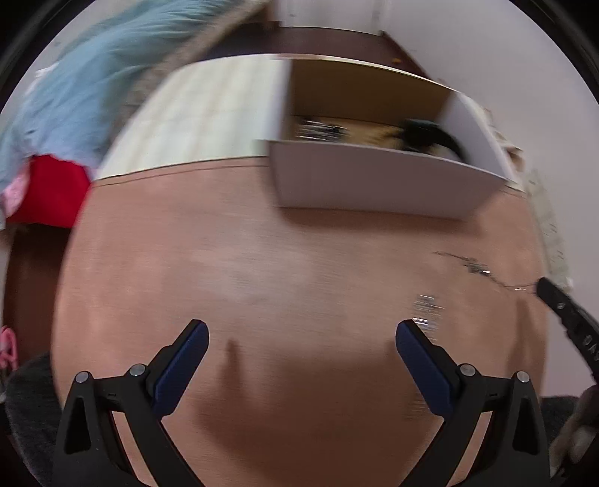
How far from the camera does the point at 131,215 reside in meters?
0.17

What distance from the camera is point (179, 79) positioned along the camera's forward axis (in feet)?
0.84

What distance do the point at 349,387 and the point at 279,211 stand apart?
5.48 inches

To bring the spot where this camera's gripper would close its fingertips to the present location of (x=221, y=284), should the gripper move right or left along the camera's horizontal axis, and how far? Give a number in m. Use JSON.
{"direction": "left", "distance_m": 0.057}

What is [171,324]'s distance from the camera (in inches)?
5.67

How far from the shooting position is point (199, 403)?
12.7 cm

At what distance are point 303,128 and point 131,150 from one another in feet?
0.68

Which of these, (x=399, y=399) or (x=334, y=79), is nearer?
(x=399, y=399)

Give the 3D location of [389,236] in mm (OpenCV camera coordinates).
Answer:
(69, -14, 171)

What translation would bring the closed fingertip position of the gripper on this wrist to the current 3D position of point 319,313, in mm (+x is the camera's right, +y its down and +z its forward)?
(12, 5, 21)

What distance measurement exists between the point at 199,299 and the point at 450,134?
0.903ft

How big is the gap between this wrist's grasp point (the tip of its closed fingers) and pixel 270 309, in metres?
0.03

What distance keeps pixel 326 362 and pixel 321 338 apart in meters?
0.02

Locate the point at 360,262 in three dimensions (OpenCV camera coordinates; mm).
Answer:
(43, 6, 163)

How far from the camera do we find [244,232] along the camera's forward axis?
0.17 meters

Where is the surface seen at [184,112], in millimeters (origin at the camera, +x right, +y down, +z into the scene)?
(-146, -178, 220)

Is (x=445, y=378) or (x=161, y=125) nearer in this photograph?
(x=445, y=378)

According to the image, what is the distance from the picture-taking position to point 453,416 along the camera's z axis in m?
0.04

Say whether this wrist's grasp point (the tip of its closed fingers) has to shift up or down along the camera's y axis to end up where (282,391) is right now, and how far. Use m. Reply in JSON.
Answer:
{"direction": "down", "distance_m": 0.056}

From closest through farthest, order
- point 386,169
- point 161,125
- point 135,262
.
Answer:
point 386,169, point 135,262, point 161,125

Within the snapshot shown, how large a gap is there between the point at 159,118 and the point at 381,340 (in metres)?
0.34

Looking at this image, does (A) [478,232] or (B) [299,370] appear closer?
(B) [299,370]

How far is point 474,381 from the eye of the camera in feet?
0.18

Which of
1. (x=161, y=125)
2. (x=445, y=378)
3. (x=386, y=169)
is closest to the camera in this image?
(x=445, y=378)

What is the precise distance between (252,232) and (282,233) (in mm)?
23

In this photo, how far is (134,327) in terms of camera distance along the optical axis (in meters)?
0.14

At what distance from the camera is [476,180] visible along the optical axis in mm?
120
